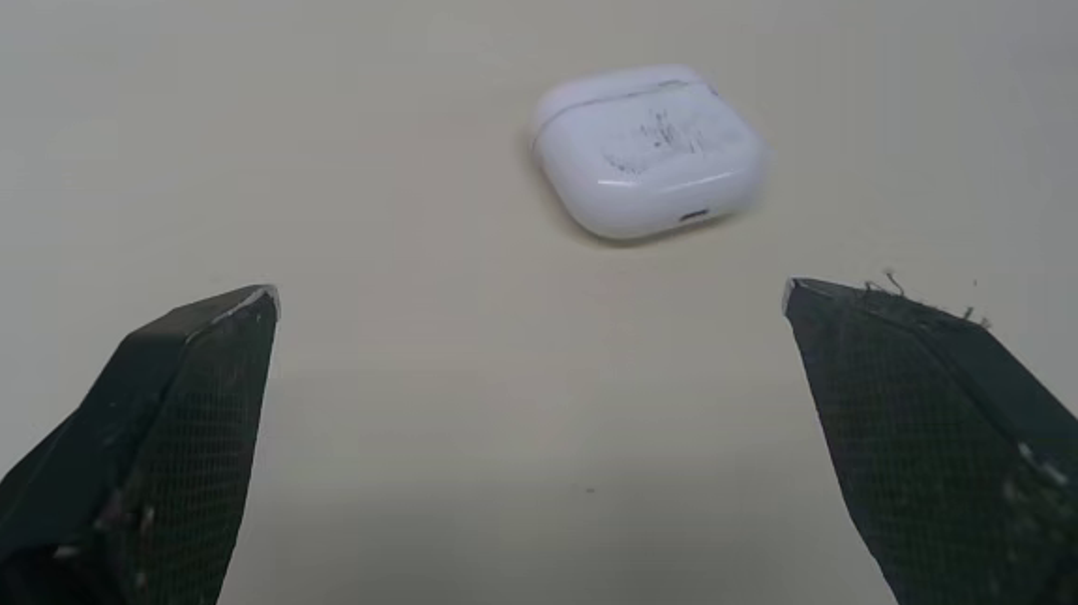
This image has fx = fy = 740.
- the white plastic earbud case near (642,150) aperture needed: 47 mm
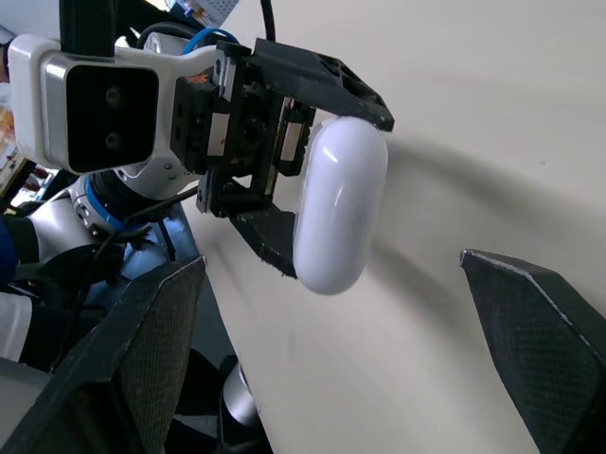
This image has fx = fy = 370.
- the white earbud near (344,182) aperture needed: 20 mm
